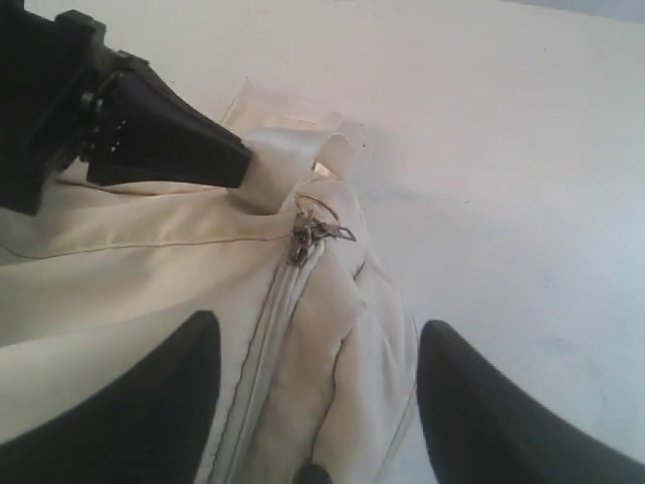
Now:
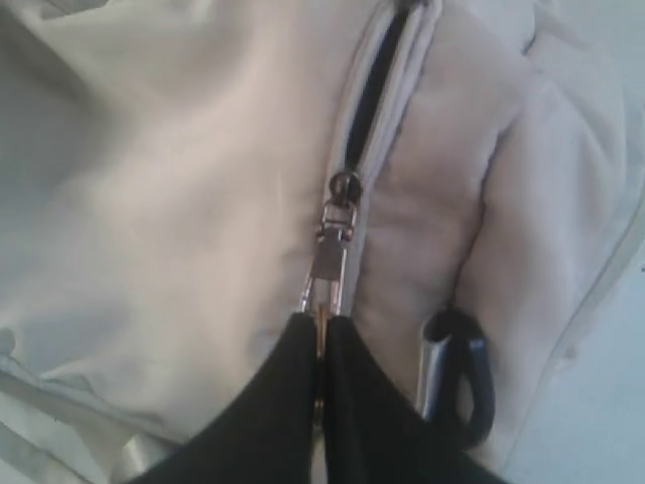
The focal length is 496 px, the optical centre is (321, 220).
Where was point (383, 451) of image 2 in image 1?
on the gripper
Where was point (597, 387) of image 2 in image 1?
out of view
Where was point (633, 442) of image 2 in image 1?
out of view
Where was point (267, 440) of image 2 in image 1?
on the gripper
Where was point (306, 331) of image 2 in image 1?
on the gripper
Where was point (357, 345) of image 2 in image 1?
on the gripper
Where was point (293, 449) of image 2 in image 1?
on the gripper
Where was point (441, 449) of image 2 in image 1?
on the gripper
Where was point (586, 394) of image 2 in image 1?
out of view
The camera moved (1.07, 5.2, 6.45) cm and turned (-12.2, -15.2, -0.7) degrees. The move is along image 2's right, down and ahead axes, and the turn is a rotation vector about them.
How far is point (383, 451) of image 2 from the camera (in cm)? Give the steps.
In image 1: it moves with the camera, so can't triangulate
Depth by eye ≈ 6.7 cm
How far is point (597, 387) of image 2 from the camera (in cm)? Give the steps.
In image 1: out of view, so can't triangulate
Depth by eye ≈ 28.1 cm
